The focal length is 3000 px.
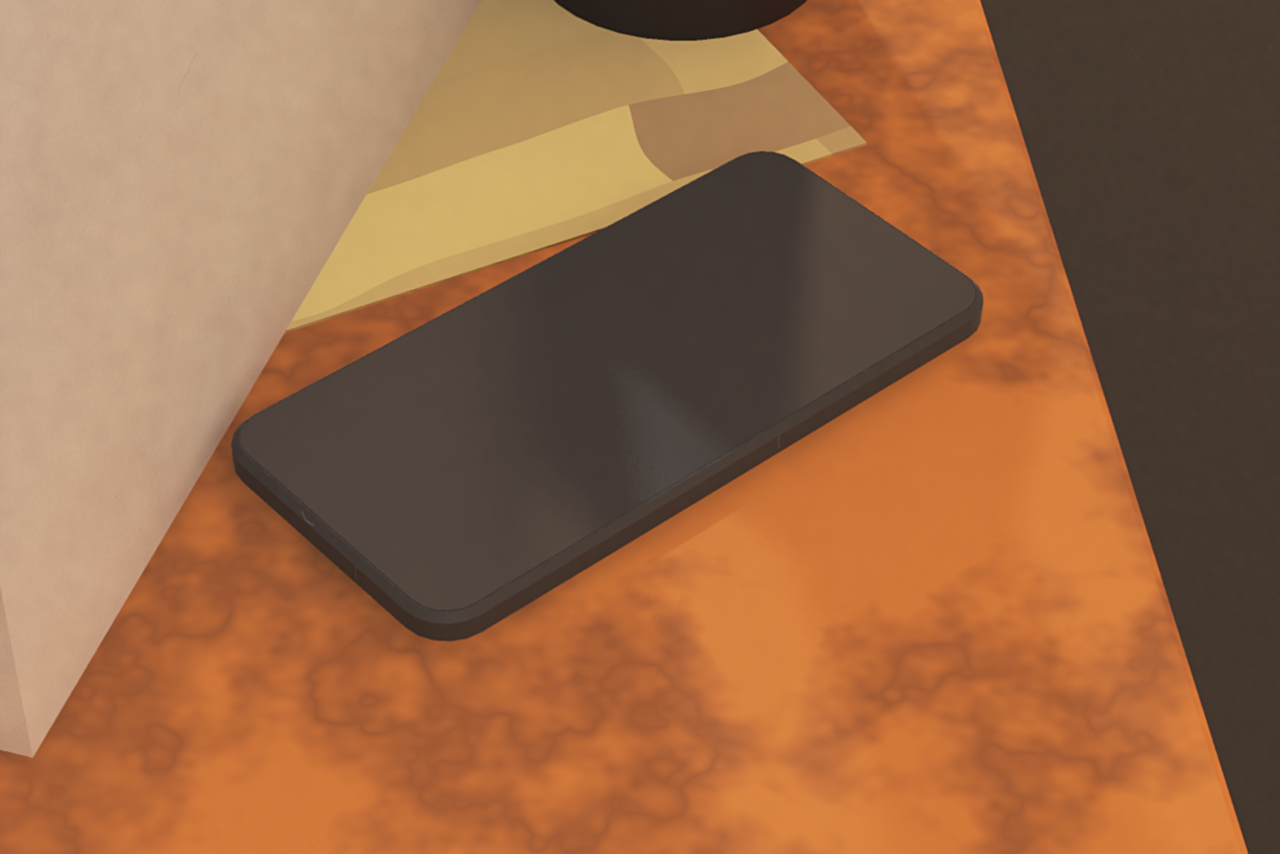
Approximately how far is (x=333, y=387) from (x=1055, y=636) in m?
0.161

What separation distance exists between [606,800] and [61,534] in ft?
0.372

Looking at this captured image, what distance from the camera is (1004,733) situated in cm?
57.7

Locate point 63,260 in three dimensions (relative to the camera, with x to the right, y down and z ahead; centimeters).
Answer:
(-10.3, -3.0, 53.6)

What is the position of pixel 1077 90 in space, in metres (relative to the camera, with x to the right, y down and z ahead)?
(0.317, -0.244, 2.177)

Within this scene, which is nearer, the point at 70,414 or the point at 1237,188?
the point at 70,414

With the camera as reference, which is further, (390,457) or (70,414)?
(390,457)

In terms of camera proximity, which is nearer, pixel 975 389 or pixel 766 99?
pixel 975 389

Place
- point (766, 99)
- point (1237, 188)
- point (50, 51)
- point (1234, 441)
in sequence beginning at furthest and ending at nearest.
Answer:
point (1237, 188)
point (1234, 441)
point (766, 99)
point (50, 51)

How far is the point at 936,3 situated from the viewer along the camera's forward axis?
0.760 metres

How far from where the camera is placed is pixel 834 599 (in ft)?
1.979

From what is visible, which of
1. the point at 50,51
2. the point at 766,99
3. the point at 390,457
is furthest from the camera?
the point at 766,99

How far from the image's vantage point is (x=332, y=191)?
2.210 ft

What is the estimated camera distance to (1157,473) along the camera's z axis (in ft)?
6.158

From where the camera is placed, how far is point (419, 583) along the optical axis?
59.3 cm

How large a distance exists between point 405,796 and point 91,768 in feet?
0.197

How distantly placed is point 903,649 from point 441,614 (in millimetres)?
91

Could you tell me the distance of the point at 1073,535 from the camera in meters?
0.618

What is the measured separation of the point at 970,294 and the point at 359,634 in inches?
6.31

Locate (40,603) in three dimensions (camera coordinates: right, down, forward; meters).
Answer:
(-0.111, 0.033, 0.558)

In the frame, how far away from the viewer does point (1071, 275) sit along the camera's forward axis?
202.0 cm

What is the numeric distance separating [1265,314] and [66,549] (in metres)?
1.524

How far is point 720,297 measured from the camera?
0.659m
